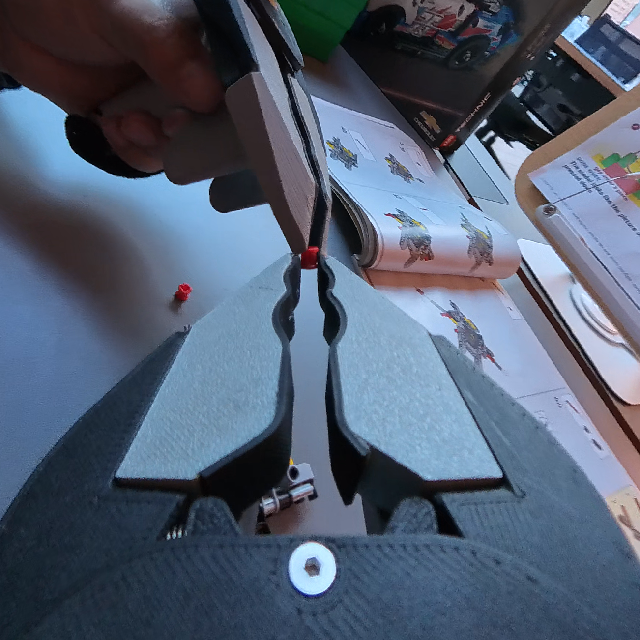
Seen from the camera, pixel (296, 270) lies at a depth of 12.7 cm.
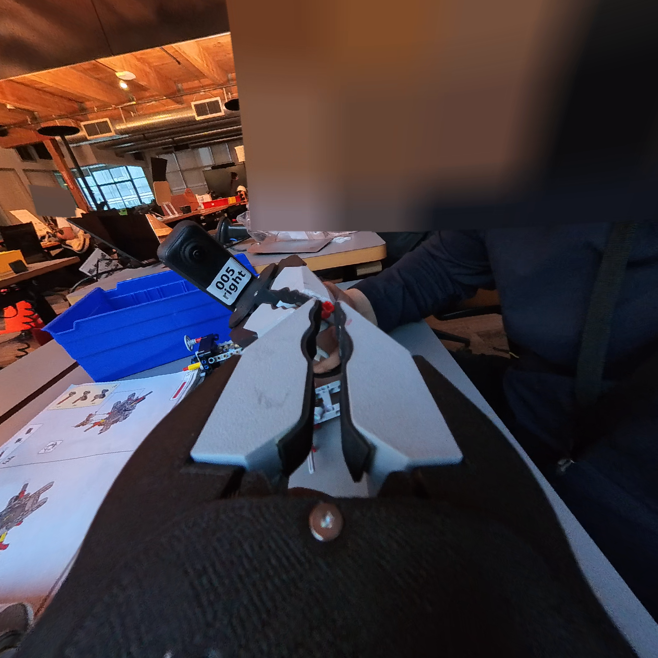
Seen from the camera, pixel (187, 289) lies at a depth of 57.3 cm.
